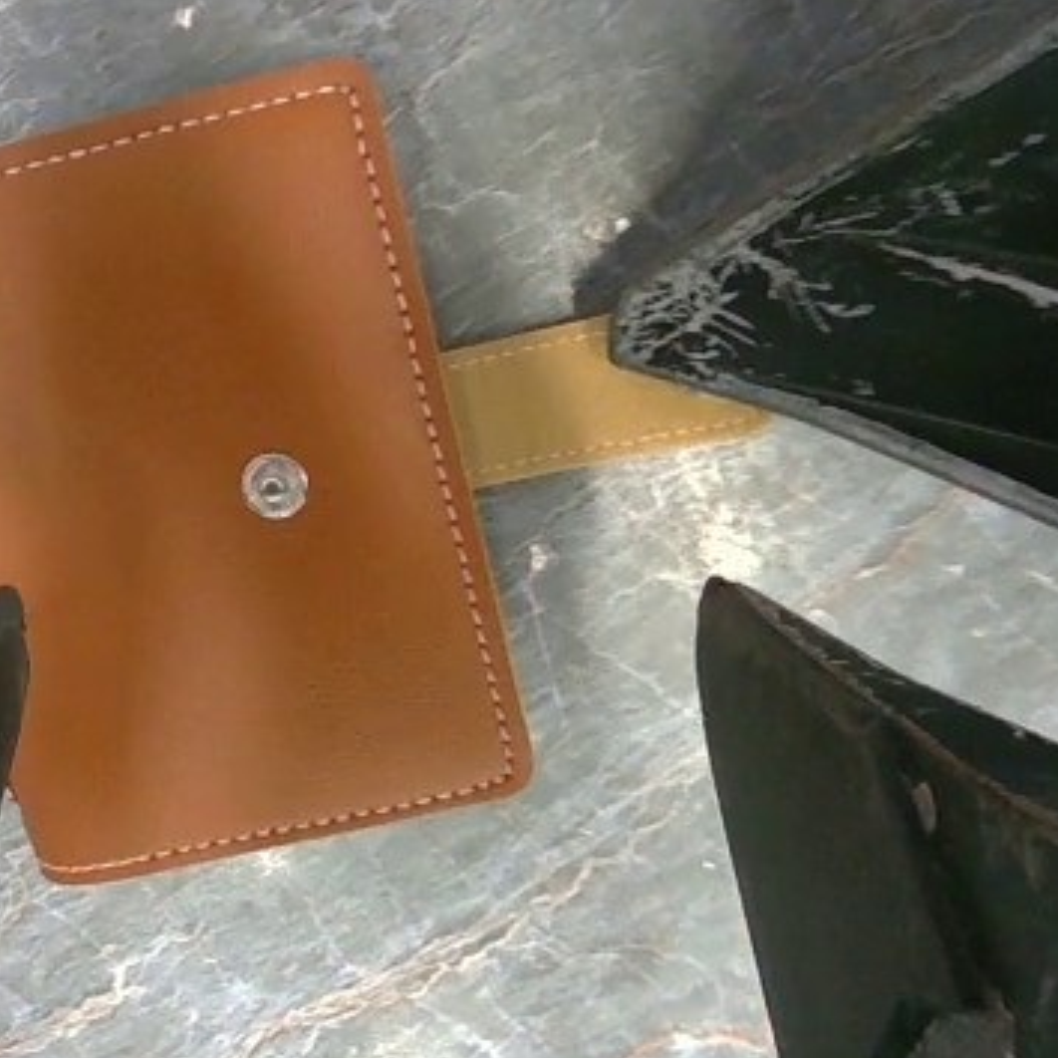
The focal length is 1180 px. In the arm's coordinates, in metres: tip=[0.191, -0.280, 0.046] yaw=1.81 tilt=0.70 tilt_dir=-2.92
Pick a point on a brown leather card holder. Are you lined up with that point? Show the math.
Brown leather card holder: pixel (177, 470)
Where the gripper would land if lowered vertically: (357, 593)
Offset right in the image ≈ -0.024 m
Offset up in the image ≈ 0.018 m
Image right, in the arm's axes = (cos(yaw), sin(yaw)) = (cos(1.81), sin(1.81)) = (-0.237, 0.972)
Image up, in the arm's axes = (-sin(yaw), cos(yaw)) = (-0.972, -0.237)
Move = offset right * image right + offset up * image up = -0.024 * (-0.237, 0.972) + 0.018 * (-0.972, -0.237) = (-0.012, -0.028) m
Target = tip + move = (0.191, -0.280) + (-0.012, -0.028) = (0.179, -0.308) m
Length of the move = sqrt((-0.012)^2 + (-0.028)^2) = 0.030 m
Lined up (within 0.02 m)? 0.030 >= 0.02, so no
